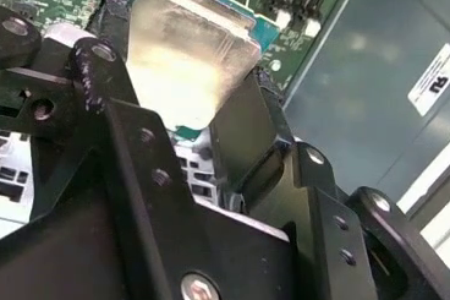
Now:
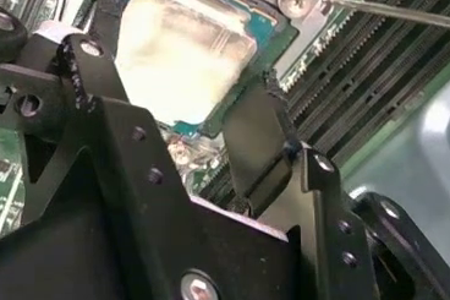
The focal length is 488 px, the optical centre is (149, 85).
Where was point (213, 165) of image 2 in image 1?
out of view
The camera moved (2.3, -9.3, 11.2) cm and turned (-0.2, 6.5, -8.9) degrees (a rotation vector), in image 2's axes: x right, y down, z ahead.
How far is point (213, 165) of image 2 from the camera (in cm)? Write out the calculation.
Match in image 1: out of view, so can't triangulate
Depth ≈ 18.5 cm
